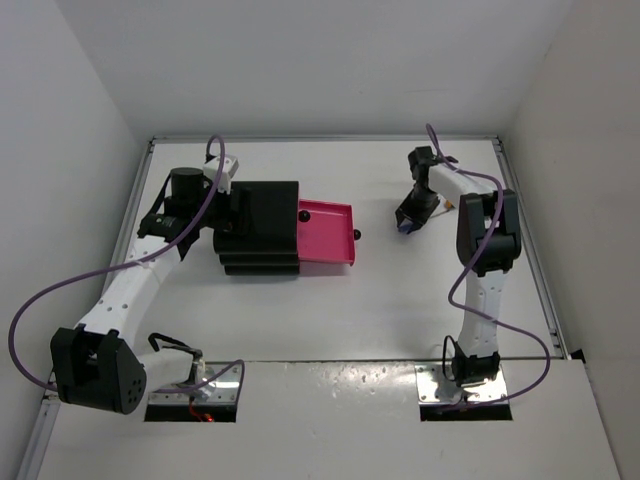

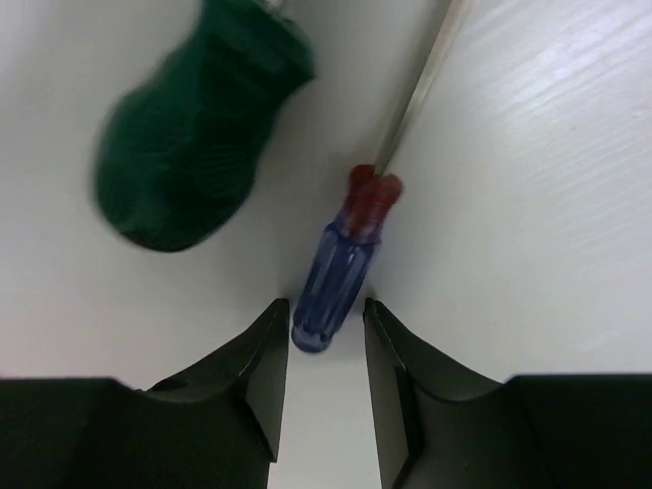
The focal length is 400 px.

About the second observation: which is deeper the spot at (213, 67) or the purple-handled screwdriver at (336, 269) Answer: the purple-handled screwdriver at (336, 269)
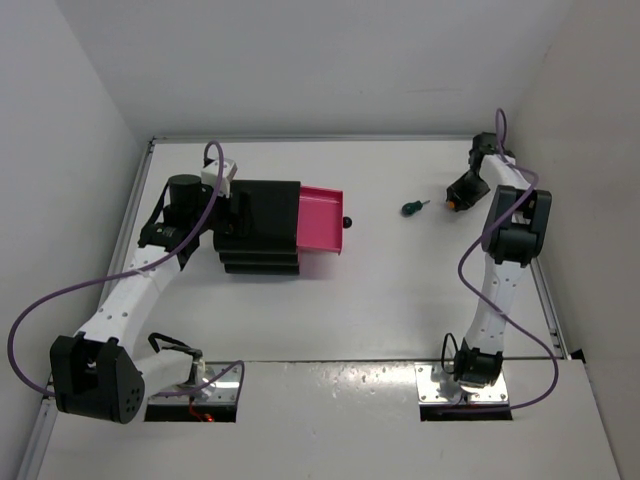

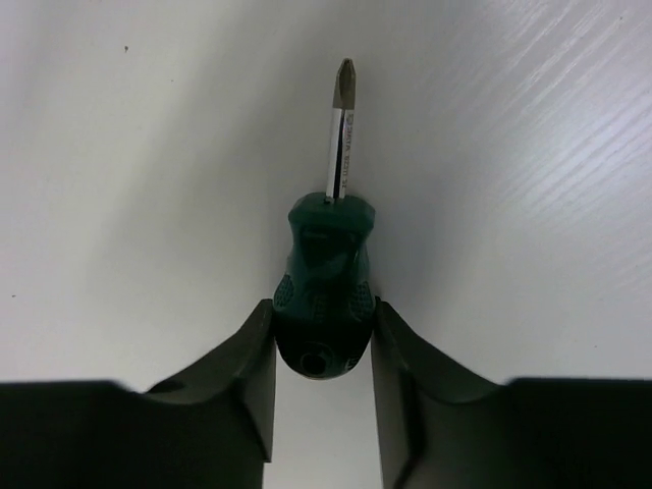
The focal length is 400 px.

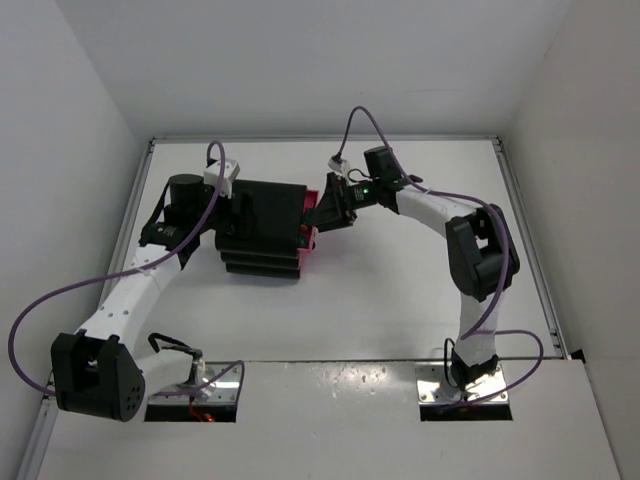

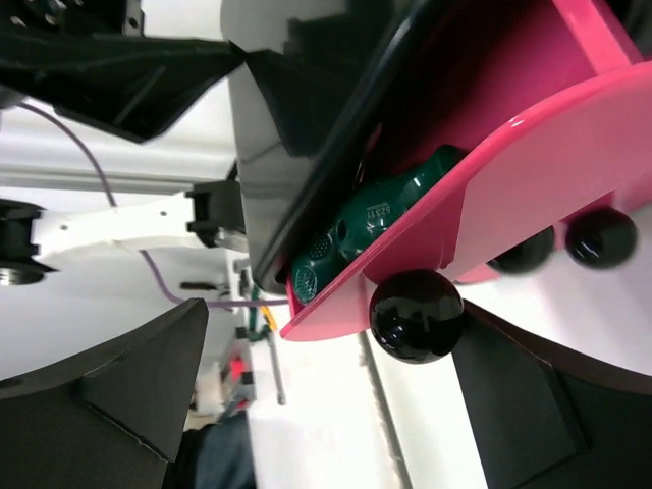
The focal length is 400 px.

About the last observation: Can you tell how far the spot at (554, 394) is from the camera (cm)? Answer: about 7.9 centimetres
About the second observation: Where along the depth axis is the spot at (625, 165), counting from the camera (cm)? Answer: about 10.8 centimetres
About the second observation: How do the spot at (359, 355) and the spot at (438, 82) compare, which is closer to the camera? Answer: the spot at (438, 82)
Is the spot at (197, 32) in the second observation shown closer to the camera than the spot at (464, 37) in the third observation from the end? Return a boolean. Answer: true
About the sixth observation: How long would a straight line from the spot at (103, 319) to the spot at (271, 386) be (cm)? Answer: about 86.9 centimetres
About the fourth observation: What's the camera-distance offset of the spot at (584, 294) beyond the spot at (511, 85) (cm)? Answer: about 3.0 centimetres
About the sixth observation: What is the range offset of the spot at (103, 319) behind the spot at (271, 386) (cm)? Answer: about 57.1 centimetres
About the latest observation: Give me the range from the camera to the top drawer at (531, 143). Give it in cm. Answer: about 7.7 centimetres
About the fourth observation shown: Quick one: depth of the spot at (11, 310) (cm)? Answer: about 18.9 centimetres
